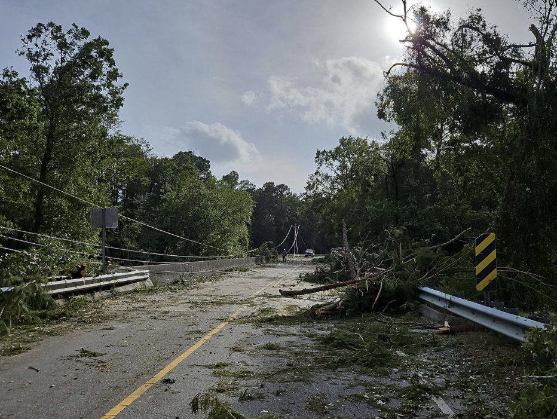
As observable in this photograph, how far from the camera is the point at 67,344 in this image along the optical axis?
8337 mm

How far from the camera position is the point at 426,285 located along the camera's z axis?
41.3ft

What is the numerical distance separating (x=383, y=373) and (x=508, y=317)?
1883 mm

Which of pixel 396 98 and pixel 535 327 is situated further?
pixel 396 98

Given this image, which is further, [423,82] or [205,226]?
[205,226]

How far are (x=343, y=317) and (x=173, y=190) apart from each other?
48.8 m

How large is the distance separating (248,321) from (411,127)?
42.2ft

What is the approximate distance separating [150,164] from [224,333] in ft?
187

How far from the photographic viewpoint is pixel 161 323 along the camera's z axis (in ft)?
35.3

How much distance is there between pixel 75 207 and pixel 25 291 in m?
15.4

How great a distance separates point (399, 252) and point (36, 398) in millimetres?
10567

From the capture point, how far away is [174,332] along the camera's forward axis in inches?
379

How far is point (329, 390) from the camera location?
5.69m

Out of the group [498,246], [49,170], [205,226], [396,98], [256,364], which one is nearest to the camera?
[256,364]

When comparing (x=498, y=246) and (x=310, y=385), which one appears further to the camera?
(x=498, y=246)

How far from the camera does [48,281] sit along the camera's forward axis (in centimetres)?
1264

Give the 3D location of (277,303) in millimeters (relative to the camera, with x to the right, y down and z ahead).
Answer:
(-40, 2981, 15029)

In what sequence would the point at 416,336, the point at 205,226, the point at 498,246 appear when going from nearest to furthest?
1. the point at 416,336
2. the point at 498,246
3. the point at 205,226

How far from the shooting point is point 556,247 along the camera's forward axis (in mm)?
16450

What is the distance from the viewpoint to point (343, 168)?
6346 cm

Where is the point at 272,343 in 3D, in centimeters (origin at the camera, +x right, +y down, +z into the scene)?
(-10, 240, 854)

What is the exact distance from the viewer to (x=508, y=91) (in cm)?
1738

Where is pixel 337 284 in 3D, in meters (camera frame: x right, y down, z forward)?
(1.55, 1.96, 12.44)
